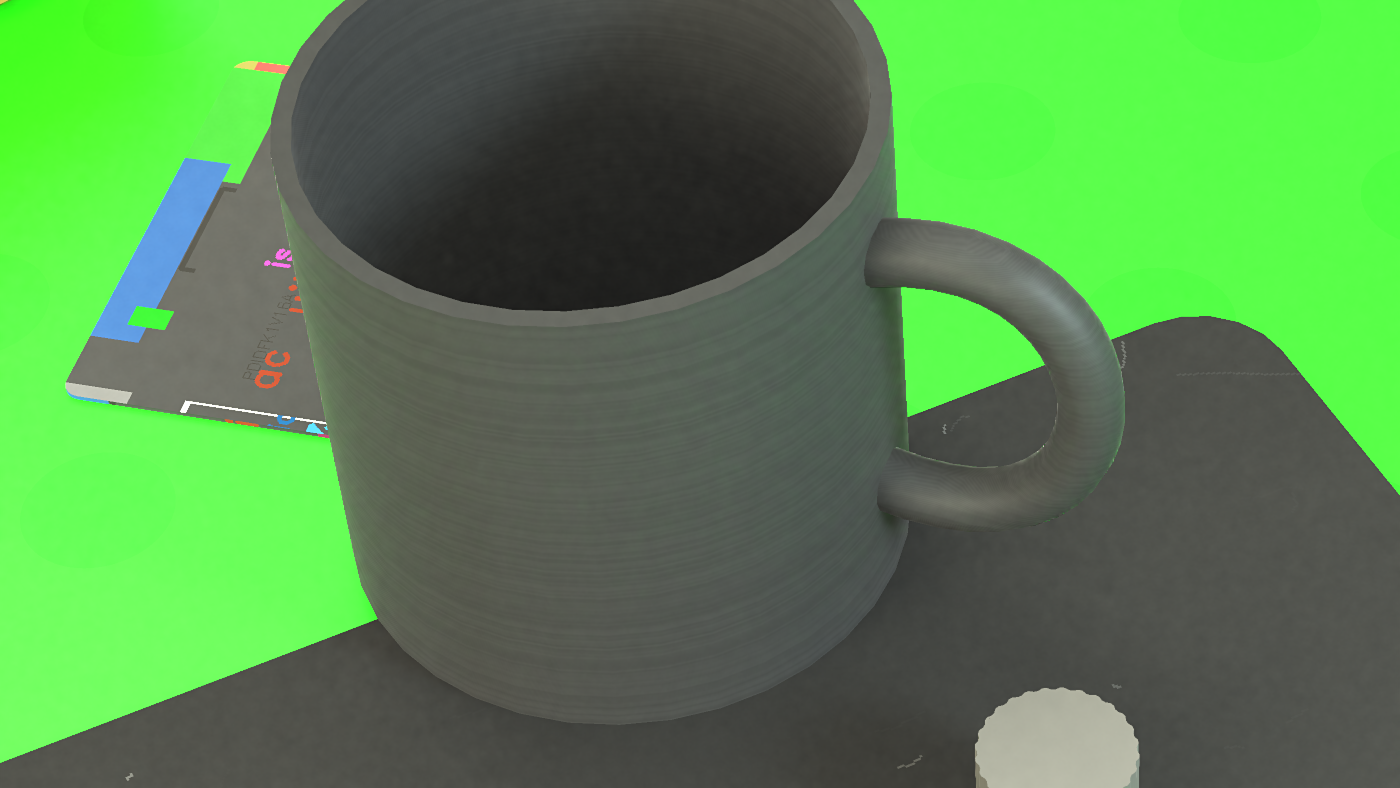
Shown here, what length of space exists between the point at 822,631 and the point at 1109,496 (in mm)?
55

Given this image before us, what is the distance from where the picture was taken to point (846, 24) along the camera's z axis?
0.550 m

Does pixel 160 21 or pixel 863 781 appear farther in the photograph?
pixel 160 21

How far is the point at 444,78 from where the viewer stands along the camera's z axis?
1.911 ft

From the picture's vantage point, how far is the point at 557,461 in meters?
0.530

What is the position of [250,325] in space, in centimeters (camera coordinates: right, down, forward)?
(-7.6, -1.2, 63.7)

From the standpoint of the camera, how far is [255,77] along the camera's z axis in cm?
68.2

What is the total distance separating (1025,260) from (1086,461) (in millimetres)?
35

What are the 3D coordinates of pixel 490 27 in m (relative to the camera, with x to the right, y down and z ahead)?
(-0.032, -0.056, 0.580)

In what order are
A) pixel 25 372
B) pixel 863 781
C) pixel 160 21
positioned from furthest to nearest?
1. pixel 160 21
2. pixel 25 372
3. pixel 863 781

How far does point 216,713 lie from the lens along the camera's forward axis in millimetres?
578

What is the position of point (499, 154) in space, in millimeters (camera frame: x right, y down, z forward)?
(-32, -38, 599)

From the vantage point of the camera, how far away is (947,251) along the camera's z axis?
0.530 metres

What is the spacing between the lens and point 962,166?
2.142 ft

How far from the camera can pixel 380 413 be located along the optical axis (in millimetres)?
540

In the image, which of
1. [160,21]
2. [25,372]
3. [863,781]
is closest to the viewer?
[863,781]

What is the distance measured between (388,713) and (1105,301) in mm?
141

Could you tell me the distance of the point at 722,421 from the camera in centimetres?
52.9

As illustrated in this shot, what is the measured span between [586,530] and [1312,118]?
0.595 feet

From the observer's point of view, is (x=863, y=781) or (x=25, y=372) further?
(x=25, y=372)

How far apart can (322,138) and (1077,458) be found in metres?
0.121

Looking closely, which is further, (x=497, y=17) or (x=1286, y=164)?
(x=1286, y=164)

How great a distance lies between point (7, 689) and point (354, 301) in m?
0.104
